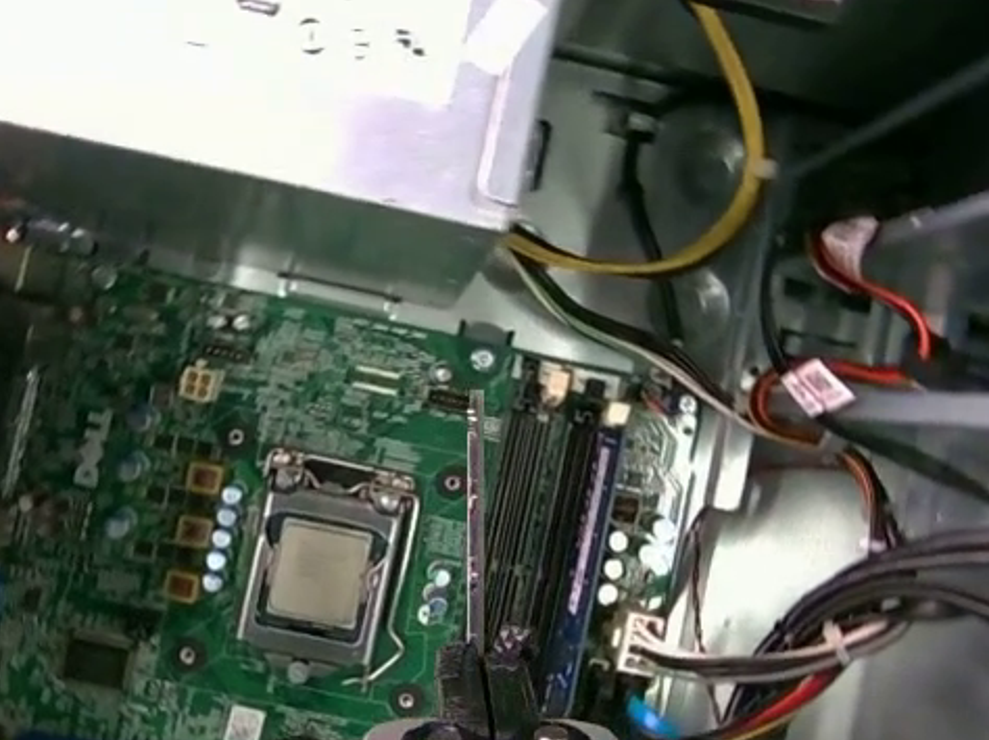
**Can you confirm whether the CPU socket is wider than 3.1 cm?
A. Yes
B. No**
A

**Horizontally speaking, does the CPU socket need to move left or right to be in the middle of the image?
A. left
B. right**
B

